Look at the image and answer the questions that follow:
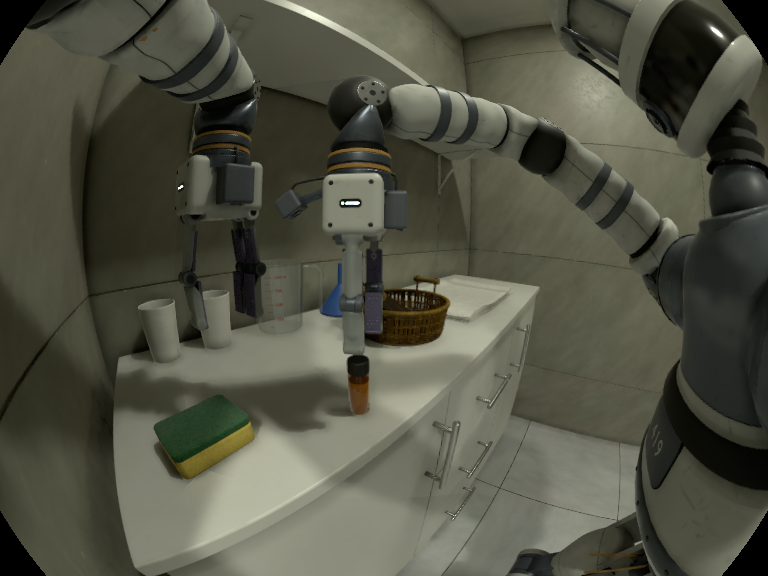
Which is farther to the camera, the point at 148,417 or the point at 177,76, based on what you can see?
the point at 148,417

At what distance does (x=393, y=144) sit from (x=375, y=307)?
0.755m

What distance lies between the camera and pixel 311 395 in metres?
0.321

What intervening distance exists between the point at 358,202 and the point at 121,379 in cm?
46.0

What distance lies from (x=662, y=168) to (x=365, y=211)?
149.3cm

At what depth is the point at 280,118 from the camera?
52.0cm

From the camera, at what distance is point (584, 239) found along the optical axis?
103.0 centimetres

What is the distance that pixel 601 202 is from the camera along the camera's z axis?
26.1cm

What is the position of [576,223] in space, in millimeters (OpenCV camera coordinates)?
(939, -314, 1044)

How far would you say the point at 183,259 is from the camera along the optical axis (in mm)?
199

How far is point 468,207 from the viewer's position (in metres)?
1.379

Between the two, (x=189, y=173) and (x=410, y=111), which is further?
(x=410, y=111)

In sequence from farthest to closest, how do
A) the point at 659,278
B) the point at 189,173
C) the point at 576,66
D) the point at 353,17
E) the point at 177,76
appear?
1. the point at 576,66
2. the point at 353,17
3. the point at 659,278
4. the point at 189,173
5. the point at 177,76

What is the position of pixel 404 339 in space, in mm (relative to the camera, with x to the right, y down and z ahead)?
(37, 93, 476)

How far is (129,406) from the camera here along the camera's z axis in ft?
0.708

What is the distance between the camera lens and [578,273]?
107.5 centimetres

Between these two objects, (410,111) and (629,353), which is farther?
(629,353)

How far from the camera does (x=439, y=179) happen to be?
43.09 inches

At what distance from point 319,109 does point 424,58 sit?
2.426 feet

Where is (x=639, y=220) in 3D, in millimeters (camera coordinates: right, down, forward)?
(340, -90, 232)

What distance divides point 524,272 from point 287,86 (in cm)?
130.5

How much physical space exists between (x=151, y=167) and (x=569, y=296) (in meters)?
1.604

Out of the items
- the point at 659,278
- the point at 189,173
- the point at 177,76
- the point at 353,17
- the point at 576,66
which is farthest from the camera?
the point at 576,66
